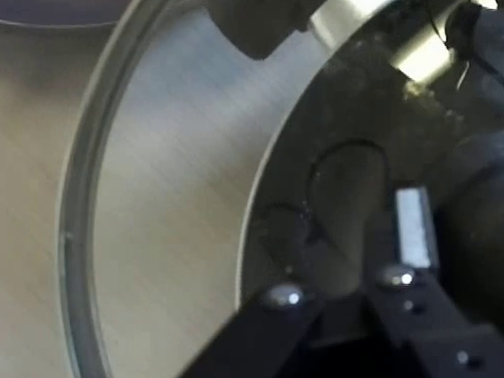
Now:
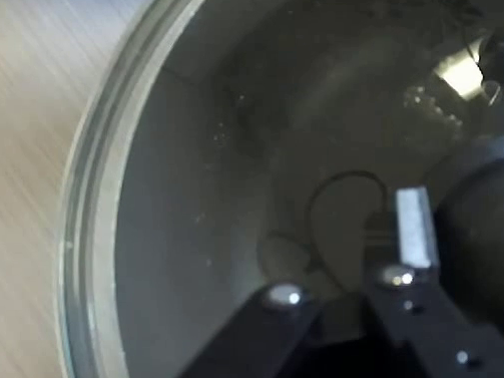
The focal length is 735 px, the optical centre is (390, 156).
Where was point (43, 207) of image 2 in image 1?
[160, 290]
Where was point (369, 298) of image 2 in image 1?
on the gripper
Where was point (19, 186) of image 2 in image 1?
[136, 275]
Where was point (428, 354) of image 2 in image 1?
on the gripper
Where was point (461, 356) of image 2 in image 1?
on the gripper
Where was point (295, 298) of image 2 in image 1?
on the gripper
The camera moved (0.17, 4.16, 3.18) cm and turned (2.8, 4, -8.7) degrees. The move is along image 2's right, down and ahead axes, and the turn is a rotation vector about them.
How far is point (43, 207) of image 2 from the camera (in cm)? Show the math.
Same point in image 1: (160, 290)
Lens distortion: small
Without the rotation = (160, 290) rotated by (-2.8, -4, 8.7) degrees = (79, 290)
Parallax in y = 290 − 207 = 83 px
Pixels from centre = 290 − 156 = 134 px
Depth = (focal length × move down − pixels from centre × move ahead) ÷ parallax = (735 × 4.16 − 134 × 3.18) ÷ 83 = (3057.6 − 426.12) ÷ 83 = 2631.48 ÷ 83 = 31.7 cm
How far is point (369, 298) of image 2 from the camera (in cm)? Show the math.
Same point in image 1: it moves with the camera, so can't triangulate
Estimated depth ≈ 12.2 cm
